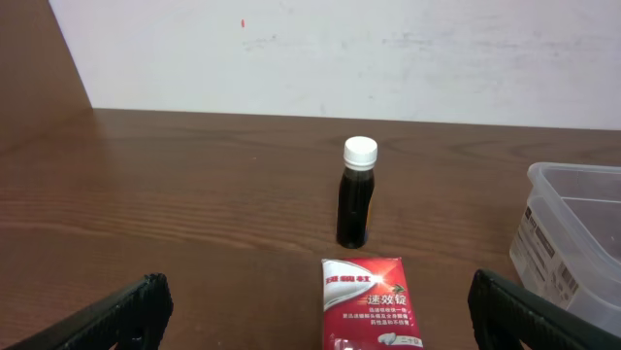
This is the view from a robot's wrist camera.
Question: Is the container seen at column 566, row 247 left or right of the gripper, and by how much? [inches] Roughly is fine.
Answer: right 7

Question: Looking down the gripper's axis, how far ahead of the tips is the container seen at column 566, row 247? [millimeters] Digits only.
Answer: 112

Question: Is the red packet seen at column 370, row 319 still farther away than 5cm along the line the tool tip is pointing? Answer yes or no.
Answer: Yes

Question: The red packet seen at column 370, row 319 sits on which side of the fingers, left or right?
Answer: right

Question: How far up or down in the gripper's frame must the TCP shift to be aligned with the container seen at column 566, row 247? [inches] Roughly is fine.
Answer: down 3

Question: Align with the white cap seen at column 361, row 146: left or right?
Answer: right

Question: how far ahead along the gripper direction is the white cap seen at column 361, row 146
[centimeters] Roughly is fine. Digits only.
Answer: 19

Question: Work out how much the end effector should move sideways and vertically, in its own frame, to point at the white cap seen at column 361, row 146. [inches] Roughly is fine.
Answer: right 2, down 1

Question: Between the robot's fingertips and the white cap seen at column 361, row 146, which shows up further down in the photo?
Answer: The robot's fingertips

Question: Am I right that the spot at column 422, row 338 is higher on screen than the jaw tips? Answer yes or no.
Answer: No

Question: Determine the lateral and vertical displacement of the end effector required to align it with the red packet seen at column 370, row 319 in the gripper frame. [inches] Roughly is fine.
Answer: right 2, down 5

